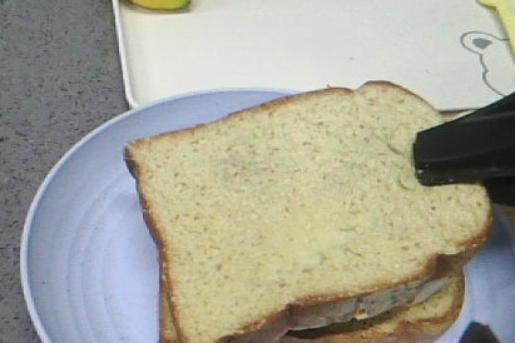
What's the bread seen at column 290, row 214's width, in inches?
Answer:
4.4 inches
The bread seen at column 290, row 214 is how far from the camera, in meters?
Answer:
0.252 meters
